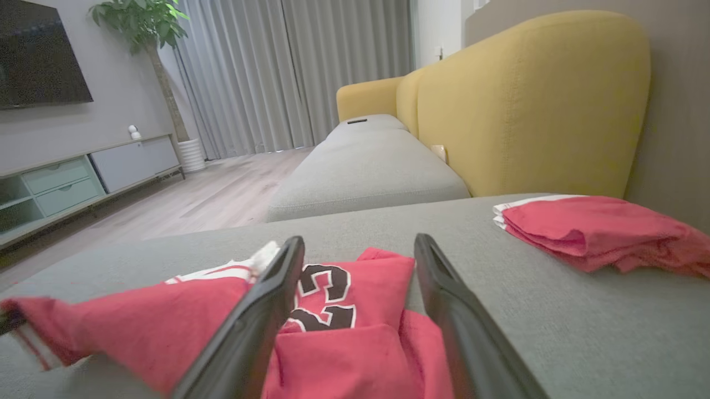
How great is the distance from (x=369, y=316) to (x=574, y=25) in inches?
25.67

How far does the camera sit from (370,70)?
11.357ft

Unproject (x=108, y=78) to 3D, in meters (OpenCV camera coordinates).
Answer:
(-2.343, -1.355, 2.475)

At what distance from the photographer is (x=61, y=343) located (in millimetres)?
211

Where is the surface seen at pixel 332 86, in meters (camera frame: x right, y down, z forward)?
(-0.298, -1.758, 3.552)

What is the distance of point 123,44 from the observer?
8.729 feet

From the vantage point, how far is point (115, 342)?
7.92 inches

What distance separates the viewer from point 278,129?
12.502ft

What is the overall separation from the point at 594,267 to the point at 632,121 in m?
0.494

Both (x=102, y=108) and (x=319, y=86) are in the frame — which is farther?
(x=319, y=86)

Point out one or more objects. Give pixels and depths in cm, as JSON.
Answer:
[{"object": "yellow backrest", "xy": [527, 100], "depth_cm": 52.7}]

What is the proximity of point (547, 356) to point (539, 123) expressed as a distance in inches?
19.77

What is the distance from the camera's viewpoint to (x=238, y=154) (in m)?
3.975

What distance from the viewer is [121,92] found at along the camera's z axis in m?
2.620

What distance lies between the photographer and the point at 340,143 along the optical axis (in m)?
1.288

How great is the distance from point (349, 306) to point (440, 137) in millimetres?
981

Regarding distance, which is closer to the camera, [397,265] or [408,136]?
[397,265]
